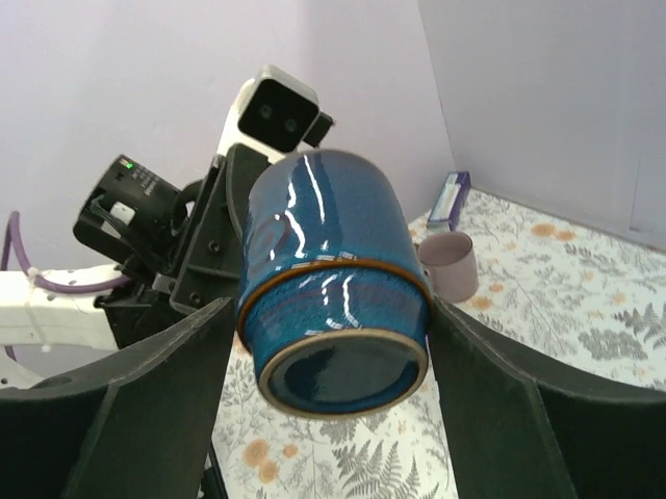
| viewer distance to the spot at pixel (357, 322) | 110 millimetres |
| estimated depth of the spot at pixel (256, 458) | 577 millimetres |
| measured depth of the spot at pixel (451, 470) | 473 millimetres |
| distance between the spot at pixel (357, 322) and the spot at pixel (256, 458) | 554 millimetres |
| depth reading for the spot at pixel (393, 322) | 114 millimetres |
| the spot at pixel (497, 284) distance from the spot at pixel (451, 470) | 312 millimetres |
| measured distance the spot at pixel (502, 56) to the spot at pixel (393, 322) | 729 millimetres |
